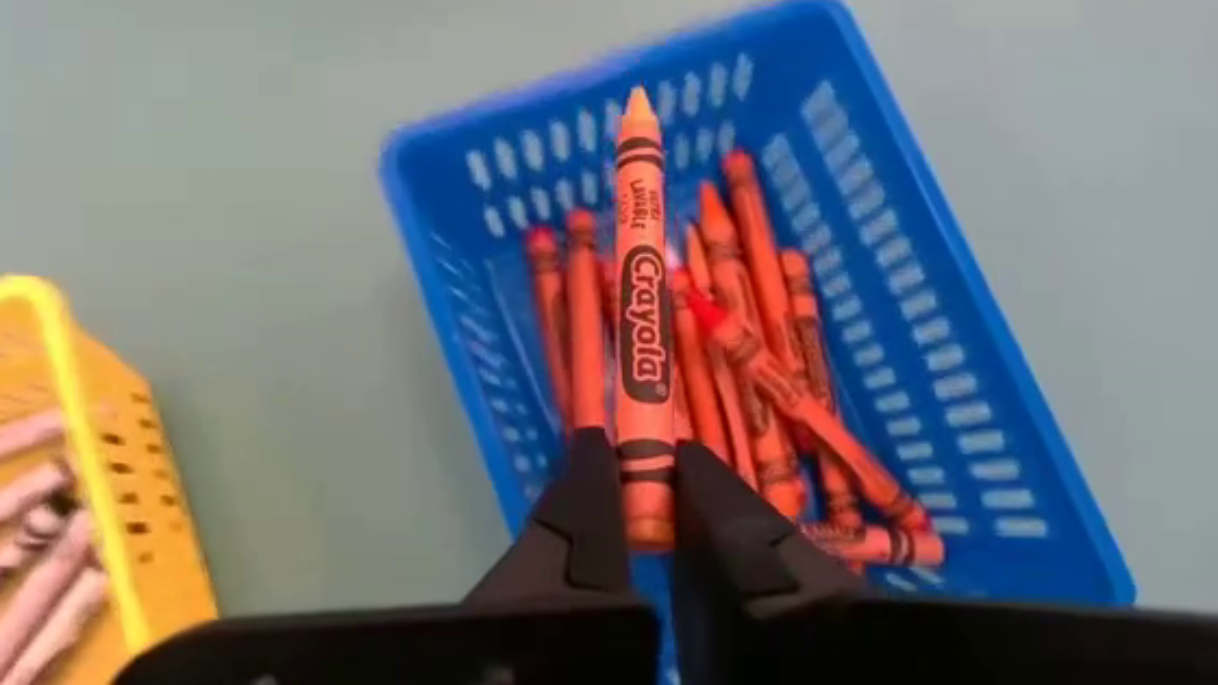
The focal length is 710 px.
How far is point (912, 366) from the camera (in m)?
0.17
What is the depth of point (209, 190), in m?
0.21
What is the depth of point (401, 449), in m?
0.20
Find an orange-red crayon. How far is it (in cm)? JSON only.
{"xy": [755, 362], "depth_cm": 17.8}
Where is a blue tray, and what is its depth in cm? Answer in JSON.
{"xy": [766, 85], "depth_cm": 17.5}
